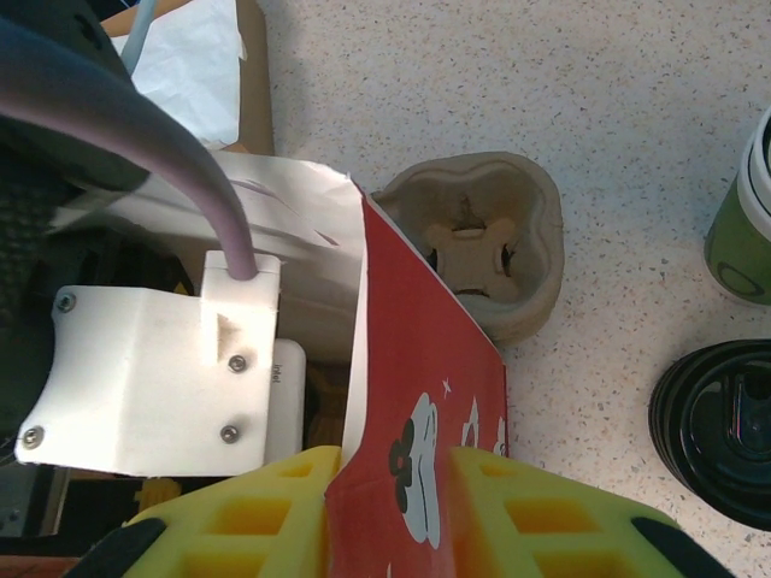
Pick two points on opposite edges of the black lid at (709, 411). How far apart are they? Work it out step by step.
Physical size ~ 8.0 cm
Endpoints: (709, 347), (709, 503)
Size in the image = 503 - 347 = 156 px
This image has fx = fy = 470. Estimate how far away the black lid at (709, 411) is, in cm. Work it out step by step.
Distance = focal length * physical size / size in the image = 470 * 8.0 / 156 = 24.1 cm
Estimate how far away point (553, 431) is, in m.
0.302
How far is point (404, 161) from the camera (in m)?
0.395
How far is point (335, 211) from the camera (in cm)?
9.7
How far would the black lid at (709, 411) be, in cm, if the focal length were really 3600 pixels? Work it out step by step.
Distance = focal length * physical size / size in the image = 3600 * 8.0 / 156 = 184.6 cm
